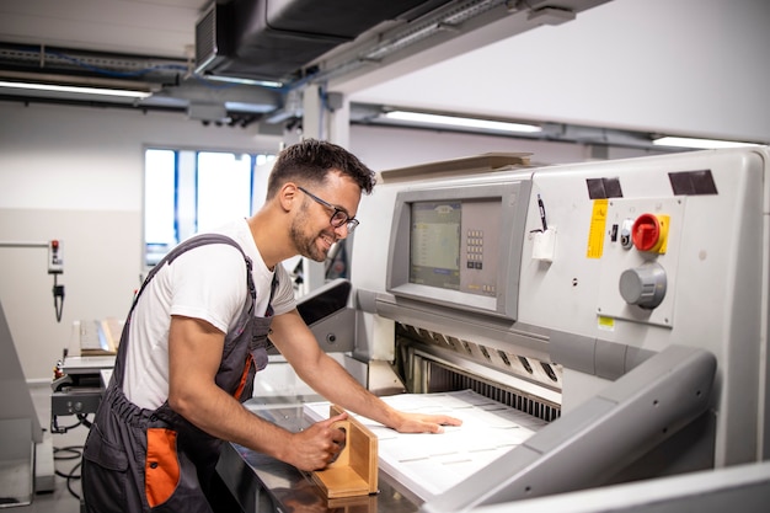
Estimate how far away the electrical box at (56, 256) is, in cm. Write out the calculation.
Endpoints: (55, 239), (55, 274)
Physical size ≈ 26.5 cm
Apparent size = 274 − 239 = 35 px
Focal length ≈ 700 px
Distance = focal length × physical size / apparent size = 700 × 26.5 / 35 = 530.0 cm
